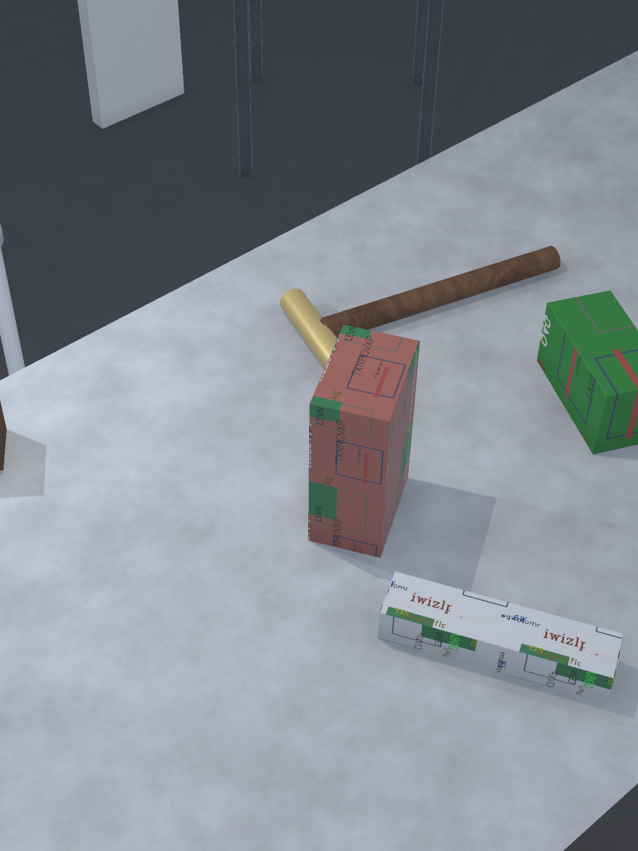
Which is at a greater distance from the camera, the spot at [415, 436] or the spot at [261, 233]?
The spot at [261, 233].
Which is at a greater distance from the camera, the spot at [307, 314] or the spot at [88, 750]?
The spot at [307, 314].
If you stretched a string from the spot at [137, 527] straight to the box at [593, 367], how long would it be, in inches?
Approx. 16.6 inches.
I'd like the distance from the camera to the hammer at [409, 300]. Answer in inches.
Approx. 52.1 inches.
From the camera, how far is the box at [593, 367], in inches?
Approx. 46.6 inches.
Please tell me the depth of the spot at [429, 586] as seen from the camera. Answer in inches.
Approx. 41.9 inches.
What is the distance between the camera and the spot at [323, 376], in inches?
Approx. 41.0 inches.
